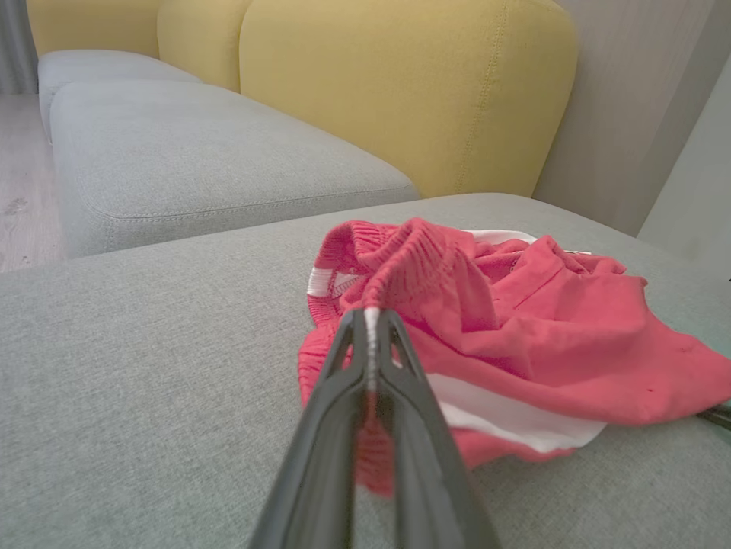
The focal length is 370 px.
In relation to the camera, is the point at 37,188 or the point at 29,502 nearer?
the point at 29,502

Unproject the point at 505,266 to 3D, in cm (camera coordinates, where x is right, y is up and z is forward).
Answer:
(10.8, 0.6, 28.5)

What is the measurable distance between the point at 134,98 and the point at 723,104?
4.381 feet

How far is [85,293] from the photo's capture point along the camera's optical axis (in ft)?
0.806

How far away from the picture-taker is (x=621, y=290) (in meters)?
0.260

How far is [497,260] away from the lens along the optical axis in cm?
28.5

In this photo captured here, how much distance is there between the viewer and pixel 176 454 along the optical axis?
0.155 metres

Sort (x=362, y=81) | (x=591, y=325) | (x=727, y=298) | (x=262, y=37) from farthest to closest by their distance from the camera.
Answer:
(x=262, y=37), (x=362, y=81), (x=727, y=298), (x=591, y=325)

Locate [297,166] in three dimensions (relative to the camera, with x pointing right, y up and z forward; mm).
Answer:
(-112, 176, 621)

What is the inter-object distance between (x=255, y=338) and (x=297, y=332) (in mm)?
25

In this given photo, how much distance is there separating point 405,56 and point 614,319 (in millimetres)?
705

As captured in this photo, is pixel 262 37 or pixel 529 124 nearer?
pixel 529 124

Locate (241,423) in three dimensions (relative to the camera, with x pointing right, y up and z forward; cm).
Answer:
(-5.8, -7.0, 17.2)

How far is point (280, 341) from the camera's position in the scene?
0.732ft

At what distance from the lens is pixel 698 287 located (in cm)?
42.3

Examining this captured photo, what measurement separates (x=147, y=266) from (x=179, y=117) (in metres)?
0.584

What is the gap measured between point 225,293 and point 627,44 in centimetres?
89.1

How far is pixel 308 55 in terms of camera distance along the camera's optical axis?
1030mm

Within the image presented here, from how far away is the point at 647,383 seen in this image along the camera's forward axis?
21.2cm

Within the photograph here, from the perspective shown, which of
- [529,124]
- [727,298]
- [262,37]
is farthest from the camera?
[262,37]

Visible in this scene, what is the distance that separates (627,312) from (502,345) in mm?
156

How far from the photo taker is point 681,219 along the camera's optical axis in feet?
2.911

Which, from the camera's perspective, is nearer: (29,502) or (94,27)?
(29,502)
